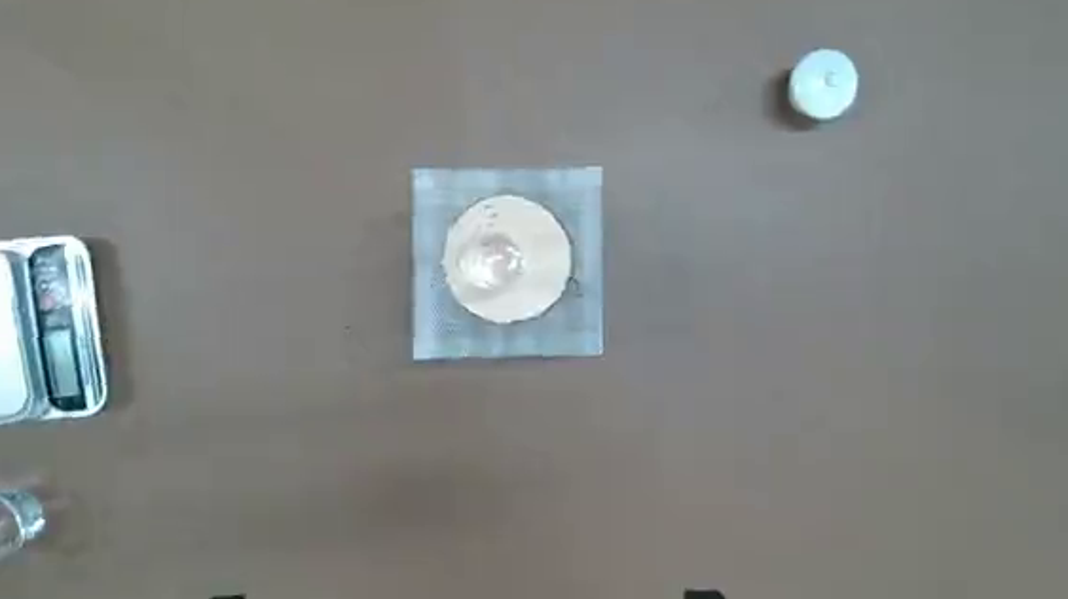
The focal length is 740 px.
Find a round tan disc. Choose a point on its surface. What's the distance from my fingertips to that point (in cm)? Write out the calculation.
Where the fingertips would meet: at (474, 597), depth ≈ 15.6 cm
Round tan disc: at (505, 260), depth ≈ 48.2 cm
Forward = object depth − fingertip depth = 48.2 − 15.6 = 32.6 cm
Right of the fingertips ≈ 0.3 cm
Down from the fingertips ≈ -10.7 cm
Distance = √(forward² + right² + down²) = √(32.6² + 0.3² + (-10.7)²) = 34.3 cm
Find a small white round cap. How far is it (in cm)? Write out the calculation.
Location: (822, 76)
Edge pixels: (824, 50), (824, 120)
Size in pixels = 120 − 50 = 70 px
True size ≈ 5.2 cm
Distance = focal length × true size ÷ size in pixels = 740 × 5.2 ÷ 70 = 55.0 cm
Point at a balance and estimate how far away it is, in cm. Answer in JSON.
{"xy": [4, 342], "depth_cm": 58.9}
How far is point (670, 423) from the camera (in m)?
0.619
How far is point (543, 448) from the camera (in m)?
0.623
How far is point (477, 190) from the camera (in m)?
0.486
